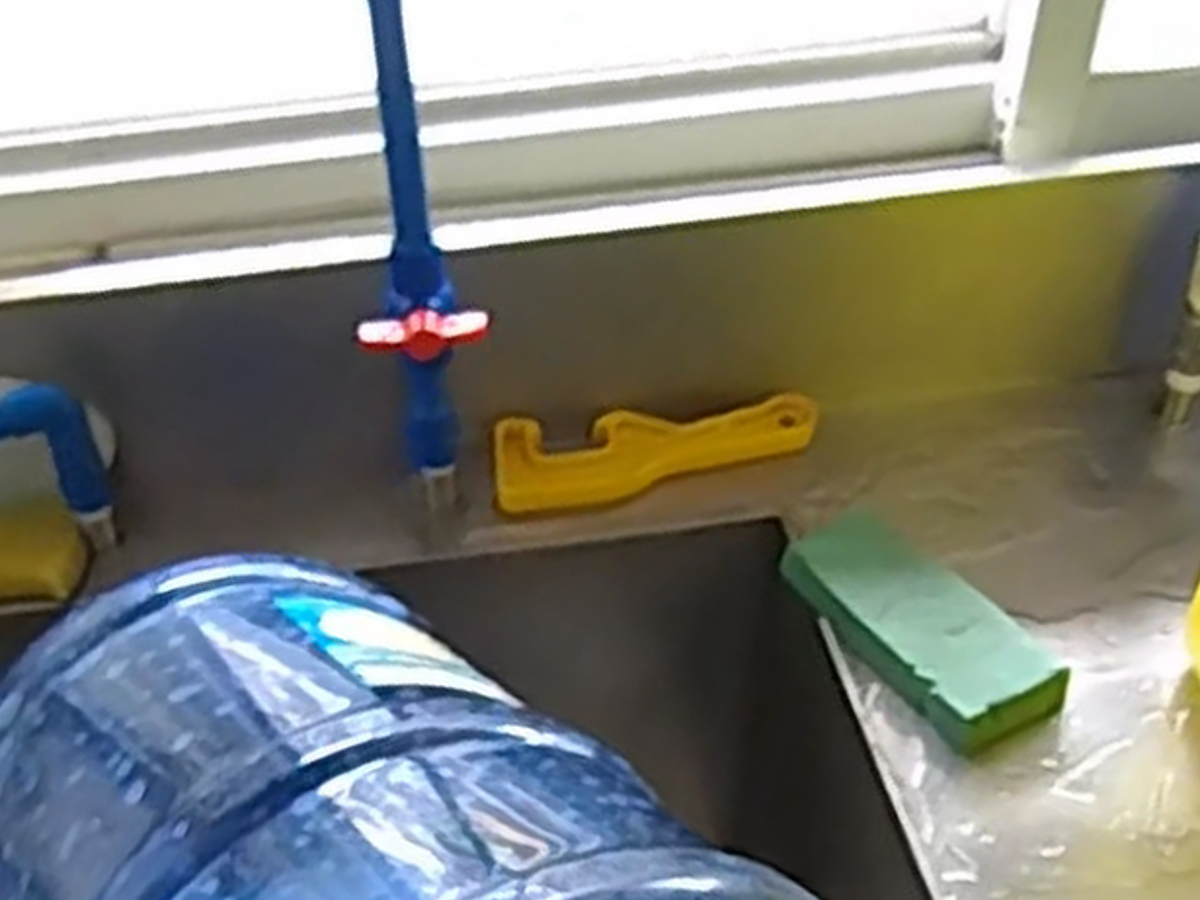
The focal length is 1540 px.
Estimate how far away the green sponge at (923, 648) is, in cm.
83.4
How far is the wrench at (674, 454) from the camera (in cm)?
94.9
